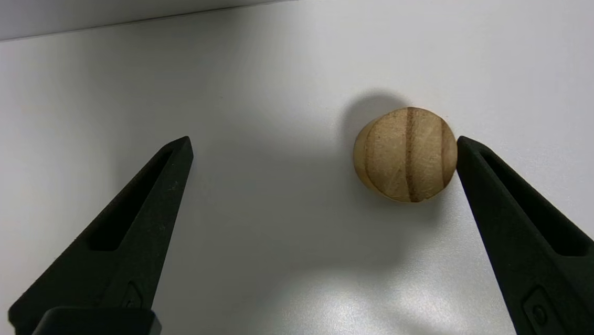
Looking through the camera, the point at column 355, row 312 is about 14 centimeters away.
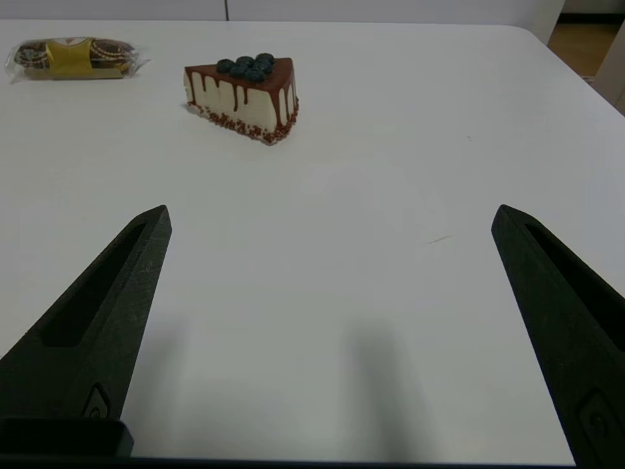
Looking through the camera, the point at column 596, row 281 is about 10 centimeters away.
